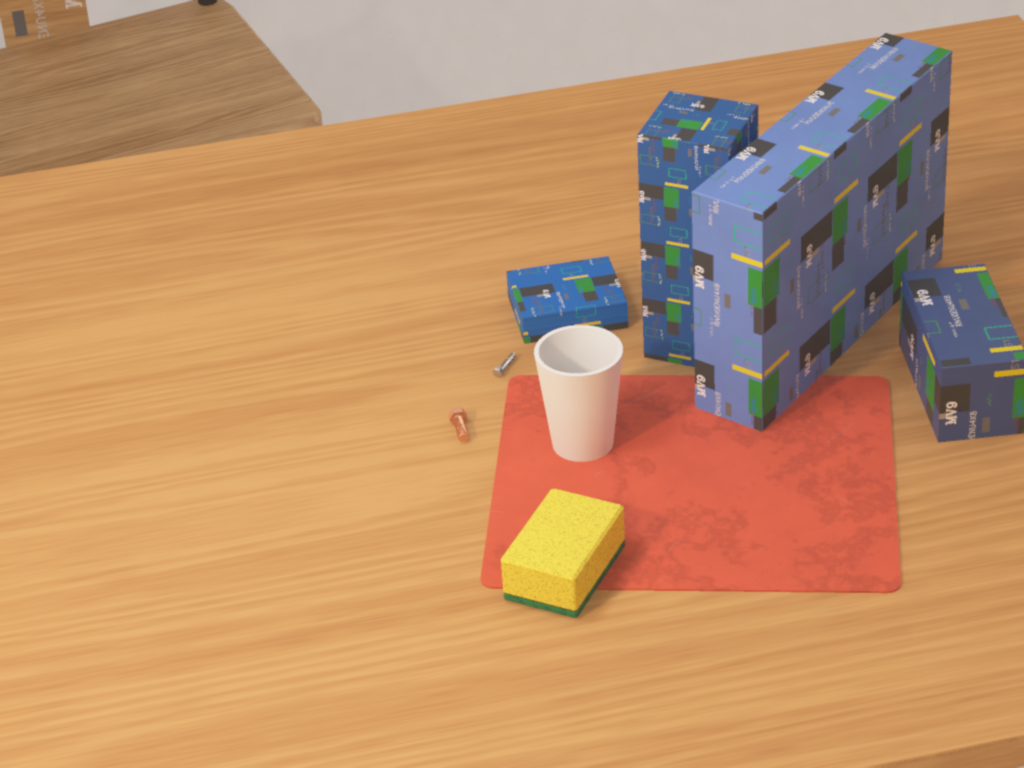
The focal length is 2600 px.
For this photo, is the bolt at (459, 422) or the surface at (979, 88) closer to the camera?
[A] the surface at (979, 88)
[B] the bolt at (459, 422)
[B] the bolt at (459, 422)
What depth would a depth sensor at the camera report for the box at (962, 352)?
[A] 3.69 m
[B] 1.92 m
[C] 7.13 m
[B] 1.92 m
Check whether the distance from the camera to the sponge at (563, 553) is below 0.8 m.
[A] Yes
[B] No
[B] No
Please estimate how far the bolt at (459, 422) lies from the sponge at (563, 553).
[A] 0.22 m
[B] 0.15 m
[A] 0.22 m
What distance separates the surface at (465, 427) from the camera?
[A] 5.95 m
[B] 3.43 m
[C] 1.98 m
[C] 1.98 m
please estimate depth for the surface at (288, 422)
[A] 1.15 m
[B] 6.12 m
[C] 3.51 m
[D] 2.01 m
[D] 2.01 m
